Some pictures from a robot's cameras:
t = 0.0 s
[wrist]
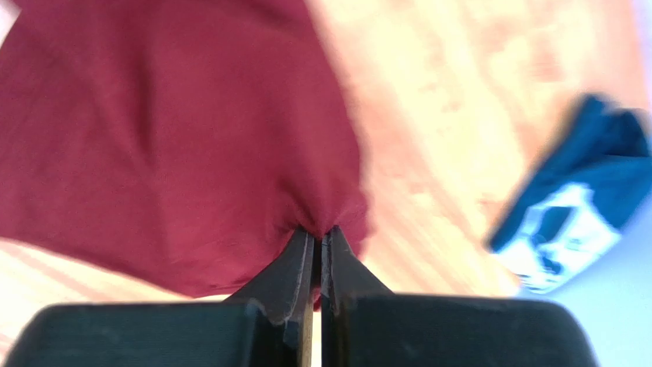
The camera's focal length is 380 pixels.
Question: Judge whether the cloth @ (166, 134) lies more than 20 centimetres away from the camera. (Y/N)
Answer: Y.

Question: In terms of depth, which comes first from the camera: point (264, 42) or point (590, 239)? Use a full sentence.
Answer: Measured from the camera, the closer of point (264, 42) and point (590, 239) is point (264, 42).

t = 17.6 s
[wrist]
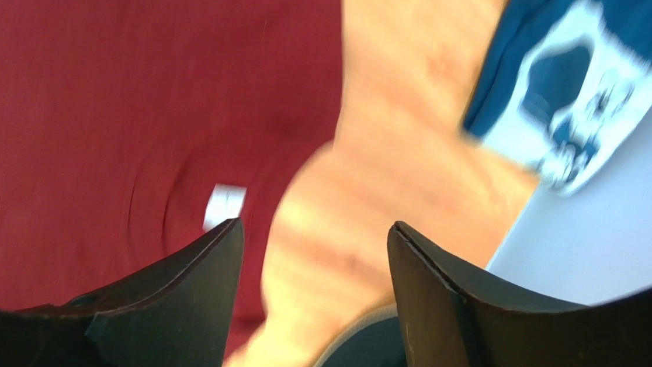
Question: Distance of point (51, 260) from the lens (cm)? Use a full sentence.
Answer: From the viewpoint of this photo, point (51, 260) is 21.4 centimetres away.

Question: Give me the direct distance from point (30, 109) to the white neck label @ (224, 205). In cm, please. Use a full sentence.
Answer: The real-world distance between point (30, 109) and the white neck label @ (224, 205) is approximately 11.8 centimetres.

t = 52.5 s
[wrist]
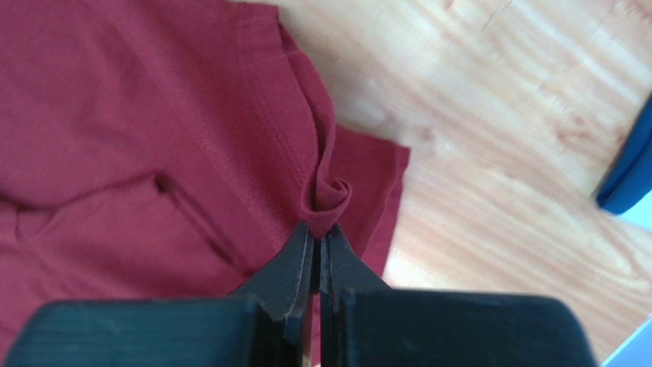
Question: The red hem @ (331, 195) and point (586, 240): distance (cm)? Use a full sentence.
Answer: Going straight from the red hem @ (331, 195) to point (586, 240) covers 26.1 centimetres.

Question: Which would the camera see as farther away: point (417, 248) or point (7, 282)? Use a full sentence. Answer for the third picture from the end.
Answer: Of point (417, 248) and point (7, 282), the one farther from the camera is point (417, 248).

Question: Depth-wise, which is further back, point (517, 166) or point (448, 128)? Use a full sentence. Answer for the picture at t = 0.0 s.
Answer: For point (517, 166) versus point (448, 128), the deeper object is point (517, 166).

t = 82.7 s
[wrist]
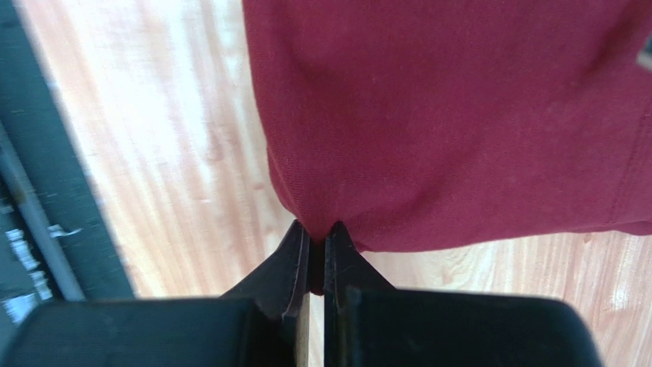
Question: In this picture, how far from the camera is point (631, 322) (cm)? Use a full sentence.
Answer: In this image, the depth of point (631, 322) is roughly 26.8 centimetres.

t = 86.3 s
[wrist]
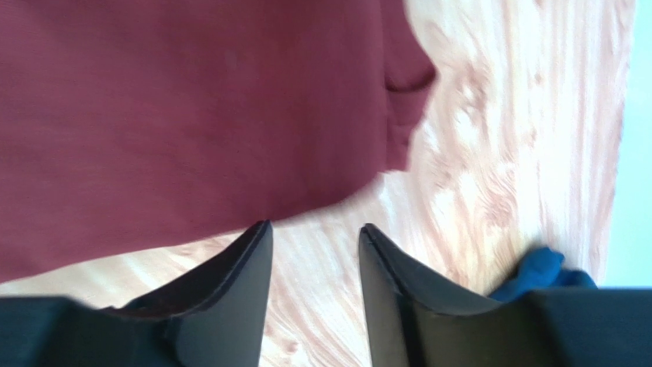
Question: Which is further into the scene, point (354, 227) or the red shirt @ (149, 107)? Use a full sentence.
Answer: Given point (354, 227) and the red shirt @ (149, 107), the farther one from the lens is point (354, 227).

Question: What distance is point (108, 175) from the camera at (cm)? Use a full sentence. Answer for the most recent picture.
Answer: Point (108, 175) appears at a camera distance of 15.0 centimetres.

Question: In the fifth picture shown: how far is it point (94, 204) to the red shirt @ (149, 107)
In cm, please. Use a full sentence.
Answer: The distance separating point (94, 204) and the red shirt @ (149, 107) is roughly 4.7 centimetres.

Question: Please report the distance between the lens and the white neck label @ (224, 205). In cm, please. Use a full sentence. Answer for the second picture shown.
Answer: Along the camera's viewing axis, the white neck label @ (224, 205) is 24.9 centimetres out.

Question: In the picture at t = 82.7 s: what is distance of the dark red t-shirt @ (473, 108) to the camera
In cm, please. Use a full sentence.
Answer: The z-distance from the camera to the dark red t-shirt @ (473, 108) is 17.5 centimetres.

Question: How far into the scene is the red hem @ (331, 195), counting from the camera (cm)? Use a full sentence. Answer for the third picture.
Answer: From the lens, the red hem @ (331, 195) is about 13.8 centimetres away.

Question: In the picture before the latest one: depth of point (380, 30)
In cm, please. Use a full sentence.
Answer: The estimated depth of point (380, 30) from the camera is 15.7 centimetres.

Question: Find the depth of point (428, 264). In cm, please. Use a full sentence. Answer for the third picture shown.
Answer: The distance between the lens and point (428, 264) is 29.4 centimetres.

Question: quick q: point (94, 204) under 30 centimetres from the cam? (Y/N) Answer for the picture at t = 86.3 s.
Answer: Y.

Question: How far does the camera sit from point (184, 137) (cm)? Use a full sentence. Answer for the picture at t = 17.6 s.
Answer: The distance between the lens and point (184, 137) is 22.7 centimetres.

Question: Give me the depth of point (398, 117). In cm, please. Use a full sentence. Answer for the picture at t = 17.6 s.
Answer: The distance between the lens and point (398, 117) is 28.7 centimetres.

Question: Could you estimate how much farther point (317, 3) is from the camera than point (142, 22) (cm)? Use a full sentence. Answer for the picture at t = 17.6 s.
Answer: Subtracting the depth of point (142, 22) from that of point (317, 3) gives 3.5 centimetres.

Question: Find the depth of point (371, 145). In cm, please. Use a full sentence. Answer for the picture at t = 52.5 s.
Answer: The distance between the lens and point (371, 145) is 25.8 centimetres.

